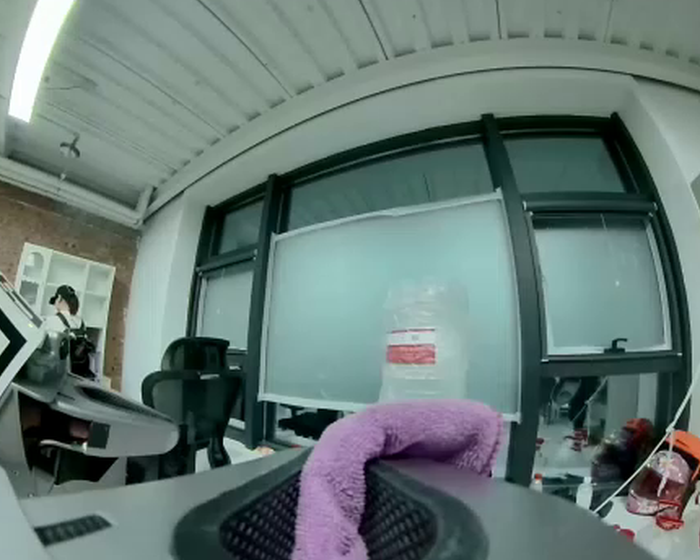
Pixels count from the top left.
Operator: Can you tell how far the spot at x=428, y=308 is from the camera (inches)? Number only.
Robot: 26.0
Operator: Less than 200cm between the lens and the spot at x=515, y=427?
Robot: Yes.
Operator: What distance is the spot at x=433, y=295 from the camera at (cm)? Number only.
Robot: 66.1
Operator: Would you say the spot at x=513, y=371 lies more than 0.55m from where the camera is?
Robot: Yes.
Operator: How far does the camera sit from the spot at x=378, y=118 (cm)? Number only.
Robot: 155.6
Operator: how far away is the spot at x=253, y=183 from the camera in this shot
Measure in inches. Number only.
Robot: 85.4
